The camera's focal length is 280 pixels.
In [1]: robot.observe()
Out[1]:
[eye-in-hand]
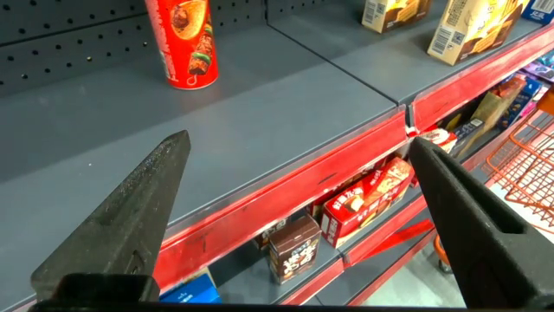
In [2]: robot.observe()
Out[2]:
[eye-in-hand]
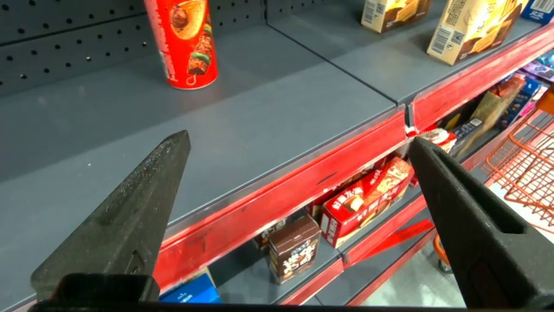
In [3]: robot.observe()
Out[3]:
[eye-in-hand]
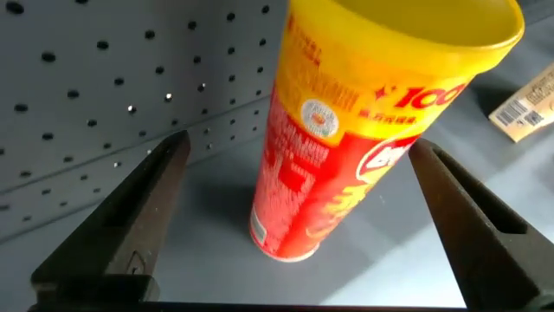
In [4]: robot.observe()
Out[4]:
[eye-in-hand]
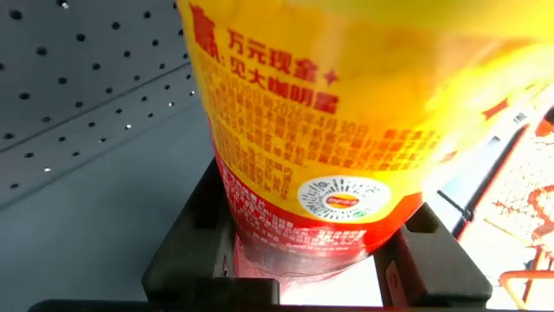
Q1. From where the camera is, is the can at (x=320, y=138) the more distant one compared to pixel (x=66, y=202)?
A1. no

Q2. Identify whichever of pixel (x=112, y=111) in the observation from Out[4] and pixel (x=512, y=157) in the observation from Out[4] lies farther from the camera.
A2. The more distant is pixel (x=512, y=157) in the observation from Out[4].

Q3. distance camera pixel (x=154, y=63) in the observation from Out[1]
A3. I'd estimate 15.7 in.

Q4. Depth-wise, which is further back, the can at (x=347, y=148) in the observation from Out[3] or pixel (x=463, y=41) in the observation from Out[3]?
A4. I think the can at (x=347, y=148) in the observation from Out[3].

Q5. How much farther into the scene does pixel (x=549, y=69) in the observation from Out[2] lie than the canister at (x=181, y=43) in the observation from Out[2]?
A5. Roughly 16.7 in farther from the camera.

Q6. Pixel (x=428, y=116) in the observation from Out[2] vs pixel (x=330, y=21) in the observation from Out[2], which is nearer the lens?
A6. The nearer one is pixel (x=428, y=116) in the observation from Out[2].

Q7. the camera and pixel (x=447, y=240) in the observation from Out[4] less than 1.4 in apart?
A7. no

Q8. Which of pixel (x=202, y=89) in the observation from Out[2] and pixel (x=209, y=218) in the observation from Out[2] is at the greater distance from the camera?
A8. Looks like pixel (x=202, y=89) in the observation from Out[2].

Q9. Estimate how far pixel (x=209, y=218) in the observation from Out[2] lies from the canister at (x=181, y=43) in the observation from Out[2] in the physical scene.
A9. Straight line: 7.5 in.

